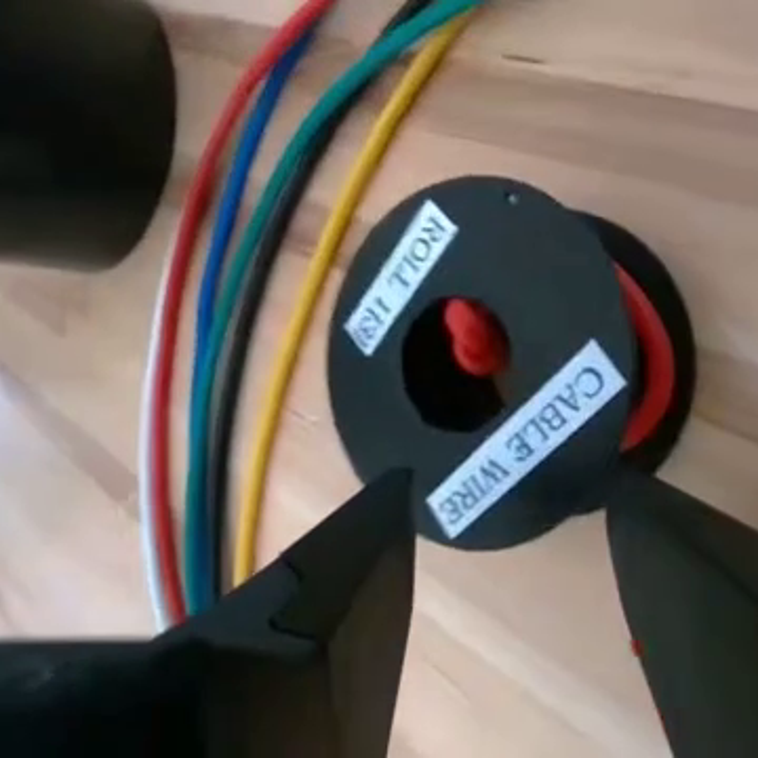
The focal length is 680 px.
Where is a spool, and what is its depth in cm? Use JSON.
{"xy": [512, 333], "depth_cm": 11.5}
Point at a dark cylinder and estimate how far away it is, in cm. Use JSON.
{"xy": [36, 158], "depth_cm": 19.4}
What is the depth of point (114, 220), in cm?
22.9
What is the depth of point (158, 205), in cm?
23.6
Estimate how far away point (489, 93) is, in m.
0.158
